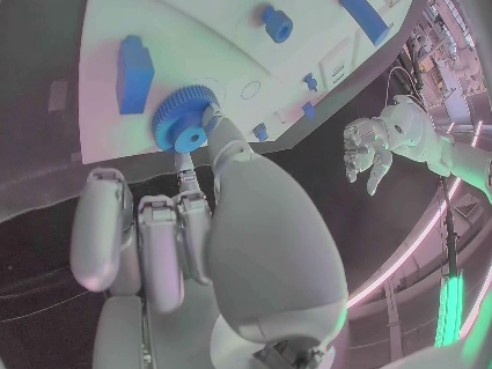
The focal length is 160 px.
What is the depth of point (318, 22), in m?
0.086
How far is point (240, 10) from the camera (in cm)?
6.1
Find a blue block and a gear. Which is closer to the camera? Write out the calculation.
Blue block: pixel (134, 74), depth ~ 5.0 cm
Gear: pixel (183, 123), depth ~ 11.2 cm
Compare the depths: 5.0 < 11.2
Closer to the camera: blue block
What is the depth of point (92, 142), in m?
0.089
